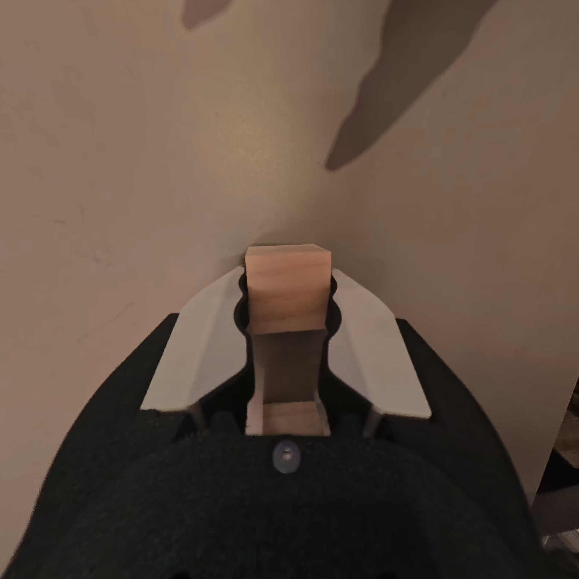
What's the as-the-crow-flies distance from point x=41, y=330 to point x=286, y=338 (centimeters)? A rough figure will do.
It comes to 15 centimeters.

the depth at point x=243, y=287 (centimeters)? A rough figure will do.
It's 11 centimeters away.

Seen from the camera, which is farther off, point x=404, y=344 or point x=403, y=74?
Point x=403, y=74 is deeper.

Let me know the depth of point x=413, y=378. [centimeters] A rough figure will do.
The depth is 7 centimeters.

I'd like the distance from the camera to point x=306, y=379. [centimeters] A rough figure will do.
Looks like 17 centimeters.

